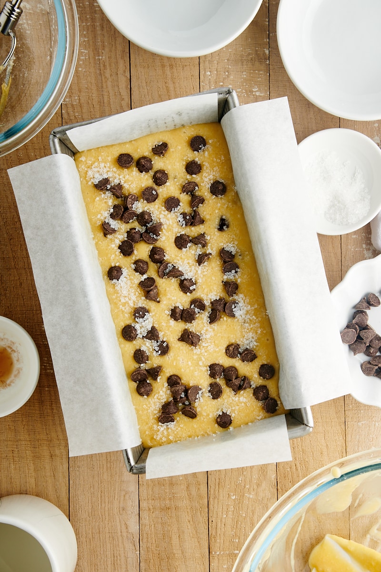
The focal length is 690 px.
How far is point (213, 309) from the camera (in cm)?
48.5
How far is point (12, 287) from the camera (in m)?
0.522
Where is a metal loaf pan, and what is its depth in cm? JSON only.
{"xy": [140, 454], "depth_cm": 48.2}
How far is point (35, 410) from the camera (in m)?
0.526
